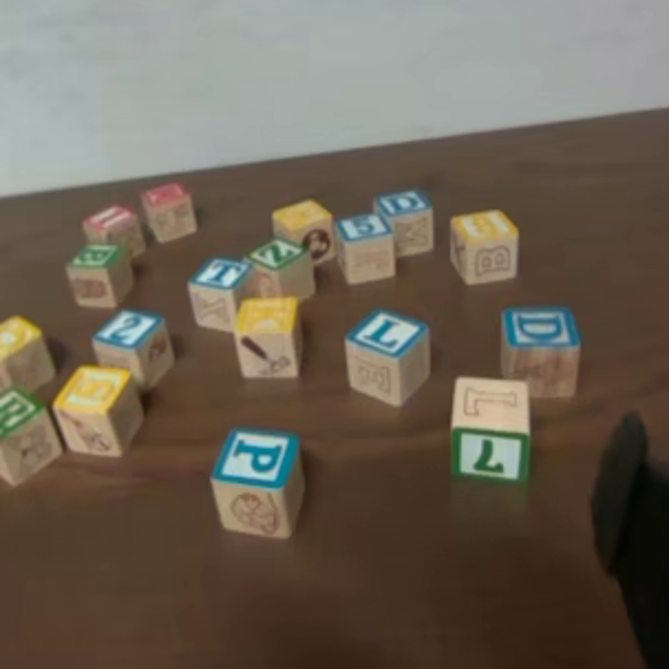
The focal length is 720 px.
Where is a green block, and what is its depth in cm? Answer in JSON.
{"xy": [491, 455], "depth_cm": 29.1}
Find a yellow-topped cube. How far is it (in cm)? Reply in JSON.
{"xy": [98, 411], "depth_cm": 33.0}
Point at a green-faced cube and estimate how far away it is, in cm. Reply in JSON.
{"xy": [9, 425], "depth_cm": 33.0}
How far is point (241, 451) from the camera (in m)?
0.293
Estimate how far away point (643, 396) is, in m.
0.326
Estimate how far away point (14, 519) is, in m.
0.321
